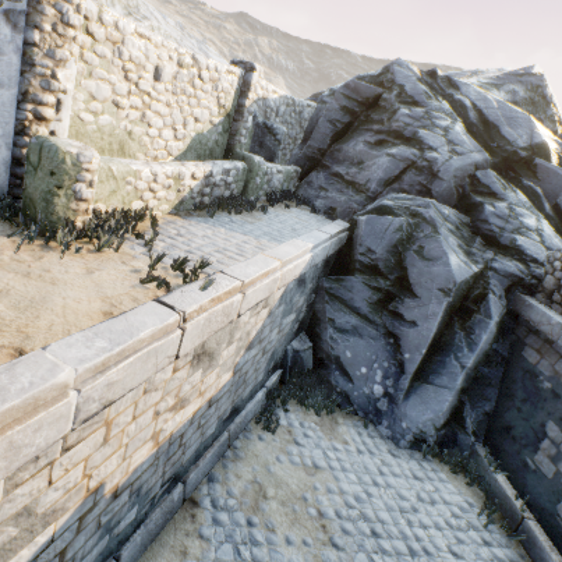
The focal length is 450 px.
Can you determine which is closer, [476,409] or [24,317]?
[24,317]

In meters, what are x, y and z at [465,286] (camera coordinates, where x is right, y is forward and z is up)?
(3.86, 10.15, -0.08)

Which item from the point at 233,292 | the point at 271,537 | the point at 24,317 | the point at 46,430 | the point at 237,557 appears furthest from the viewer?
the point at 271,537

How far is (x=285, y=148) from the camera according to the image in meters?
14.8

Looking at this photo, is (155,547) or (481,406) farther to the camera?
(481,406)

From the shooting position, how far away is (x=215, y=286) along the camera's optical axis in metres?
5.23

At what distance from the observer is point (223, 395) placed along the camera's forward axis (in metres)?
6.85

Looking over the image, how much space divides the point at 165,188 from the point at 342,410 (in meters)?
6.00

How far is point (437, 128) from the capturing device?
1189 centimetres

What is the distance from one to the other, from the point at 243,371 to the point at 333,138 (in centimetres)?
912

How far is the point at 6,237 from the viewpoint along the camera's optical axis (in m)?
4.99

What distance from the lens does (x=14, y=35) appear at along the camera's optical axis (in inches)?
197

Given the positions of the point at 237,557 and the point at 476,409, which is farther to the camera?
the point at 476,409

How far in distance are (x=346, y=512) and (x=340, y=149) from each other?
9.78m

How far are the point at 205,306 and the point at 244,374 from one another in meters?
3.01

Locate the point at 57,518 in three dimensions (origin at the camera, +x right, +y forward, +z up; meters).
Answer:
(-1.86, 3.62, -1.96)

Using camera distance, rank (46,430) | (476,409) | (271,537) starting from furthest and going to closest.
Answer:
(476,409) > (271,537) > (46,430)

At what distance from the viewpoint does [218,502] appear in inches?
265

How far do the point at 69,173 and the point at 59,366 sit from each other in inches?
123

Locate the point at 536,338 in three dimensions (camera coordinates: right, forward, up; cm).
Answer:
(502, 973, -110)

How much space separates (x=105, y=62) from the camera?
6308mm

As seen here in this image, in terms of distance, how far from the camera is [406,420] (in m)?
9.65

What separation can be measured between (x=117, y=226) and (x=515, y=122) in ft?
37.4
